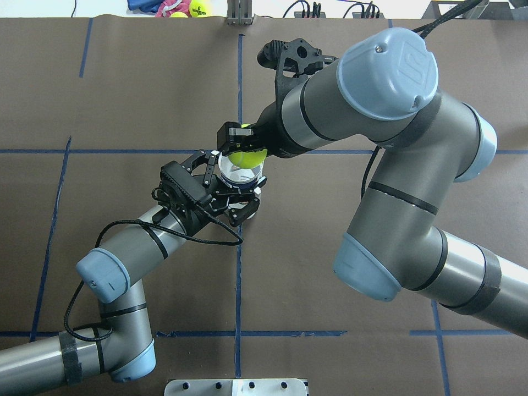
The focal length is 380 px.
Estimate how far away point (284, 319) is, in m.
0.764
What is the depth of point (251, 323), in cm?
76.0
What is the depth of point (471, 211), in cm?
85.2
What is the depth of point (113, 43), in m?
1.000
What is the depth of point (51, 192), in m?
0.855
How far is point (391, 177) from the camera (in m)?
0.389
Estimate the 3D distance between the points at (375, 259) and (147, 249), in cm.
32.1
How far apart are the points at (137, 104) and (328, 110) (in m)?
0.685
